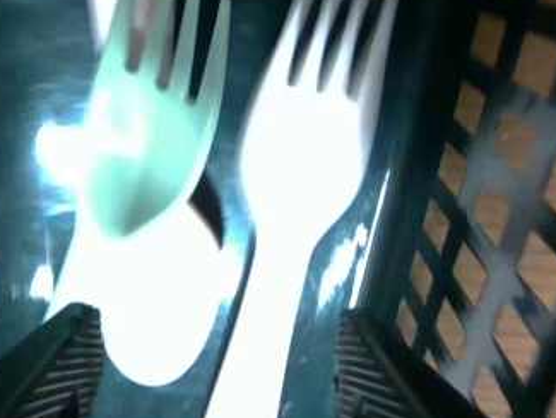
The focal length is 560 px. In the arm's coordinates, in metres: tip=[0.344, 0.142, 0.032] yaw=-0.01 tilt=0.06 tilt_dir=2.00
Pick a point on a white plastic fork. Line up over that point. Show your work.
White plastic fork: pixel (310, 129)
Going straight down, the gripper lands at: (219, 242)
Offset right in the image ≈ 0.018 m
Offset up in the image ≈ 0.030 m
Image right, in the arm's axes = (cos(yaw), sin(yaw)) = (cos(-0.01), sin(-0.01)) = (1.000, -0.010)
Image up, in the arm's axes = (-sin(yaw), cos(yaw)) = (0.010, 1.000)
Move = offset right * image right + offset up * image up = 0.018 * (1.000, -0.010) + 0.030 * (0.010, 1.000) = (0.018, 0.030) m
New position = tip + move = (0.344, 0.142) + (0.018, 0.030) = (0.362, 0.172) m
Distance to move = sqrt(0.018^2 + 0.030^2) = 0.035 m
Lined up before the move (within 0.02 m)? 0.035 >= 0.02, so no
